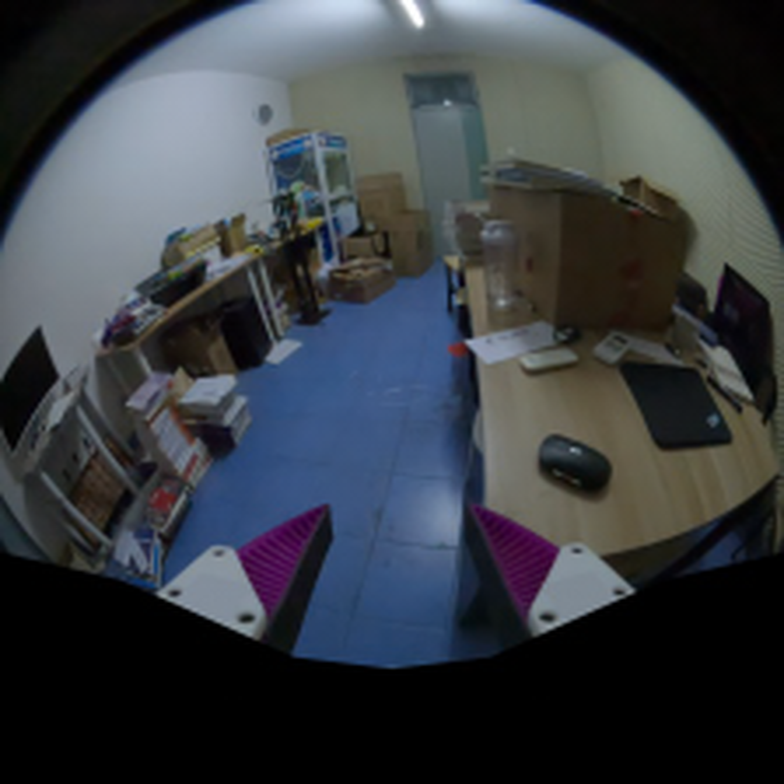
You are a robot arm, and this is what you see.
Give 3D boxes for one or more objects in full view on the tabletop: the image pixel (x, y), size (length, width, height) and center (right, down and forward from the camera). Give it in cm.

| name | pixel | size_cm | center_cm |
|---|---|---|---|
| black computer mouse | [568, 460] | [9.8, 4.8, 3.0] | [21.8, 9.1, 31.4] |

